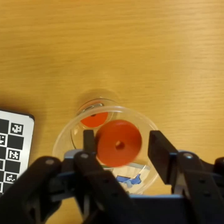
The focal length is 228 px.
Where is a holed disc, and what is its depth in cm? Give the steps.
Pixel: (117, 134)
Edge pixels: (118, 119), (119, 167)
Size in pixels = √((119 - 118)² + (167 - 119)²) = 48 px
Actual size ≈ 3.7 cm
Distance = focal length × actual size / size in pixels = 228 × 3.7 / 48 = 17.6 cm
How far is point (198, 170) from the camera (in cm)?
10.6
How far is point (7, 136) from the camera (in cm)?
28.5
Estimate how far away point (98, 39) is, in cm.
26.2
